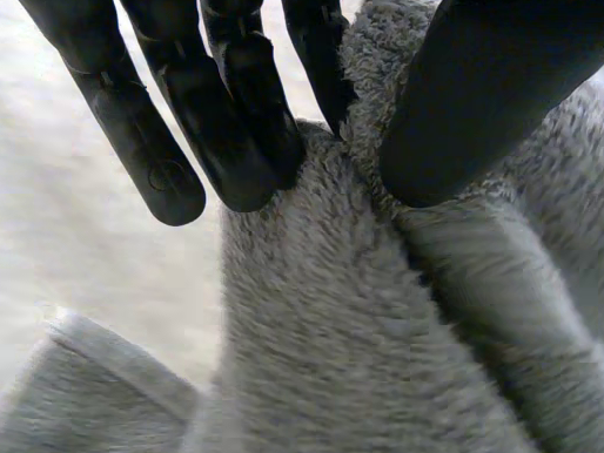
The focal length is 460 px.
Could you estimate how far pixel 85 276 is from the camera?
57.1 cm

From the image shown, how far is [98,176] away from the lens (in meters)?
0.598

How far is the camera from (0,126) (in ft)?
1.822

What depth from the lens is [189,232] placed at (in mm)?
641

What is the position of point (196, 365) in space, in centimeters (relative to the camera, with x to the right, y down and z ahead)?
(-14.0, 18.5, 61.4)

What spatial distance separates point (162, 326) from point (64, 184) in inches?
8.69

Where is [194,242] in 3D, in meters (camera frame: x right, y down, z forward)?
(-0.150, 0.022, 0.641)

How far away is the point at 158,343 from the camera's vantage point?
597 millimetres

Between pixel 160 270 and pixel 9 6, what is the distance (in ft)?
1.297

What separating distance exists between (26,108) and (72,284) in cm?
23.1

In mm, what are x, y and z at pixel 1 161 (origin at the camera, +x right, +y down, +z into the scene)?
(-364, -79, 550)

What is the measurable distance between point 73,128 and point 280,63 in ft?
1.116

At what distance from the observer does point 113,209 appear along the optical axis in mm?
600

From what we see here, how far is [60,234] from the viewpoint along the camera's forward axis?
0.566 meters

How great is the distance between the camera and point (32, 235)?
551 millimetres

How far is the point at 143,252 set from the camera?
609mm
